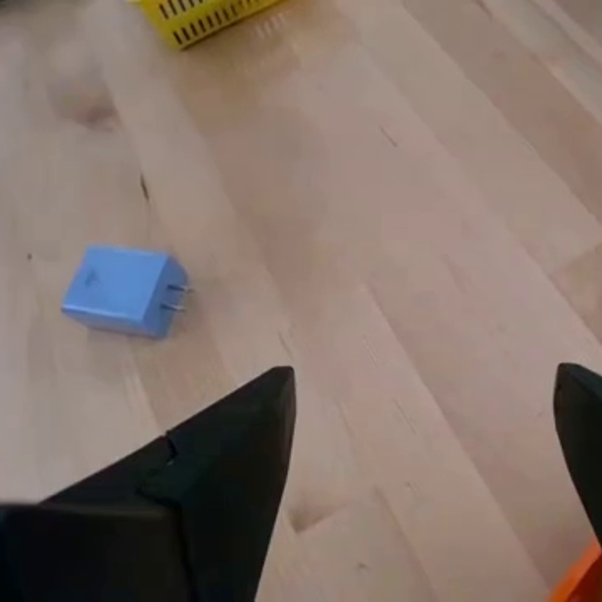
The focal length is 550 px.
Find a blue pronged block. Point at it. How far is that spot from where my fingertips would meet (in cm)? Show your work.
Where the fingertips would meet: at (431, 392), depth ≈ 10.9 cm
Blue pronged block: at (131, 281), depth ≈ 31.3 cm
Ahead = object depth − fingertip depth = 31.3 − 10.9 = 20.4 cm
Right of the fingertips ≈ -15.3 cm
Down from the fingertips ≈ -2.9 cm
Total distance = √(ahead² + right² + down²) = √(20.4² + (-15.3)² + (-2.9)²) = 25.7 cm
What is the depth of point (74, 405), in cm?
31.4
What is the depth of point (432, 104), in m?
0.379
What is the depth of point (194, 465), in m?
0.066
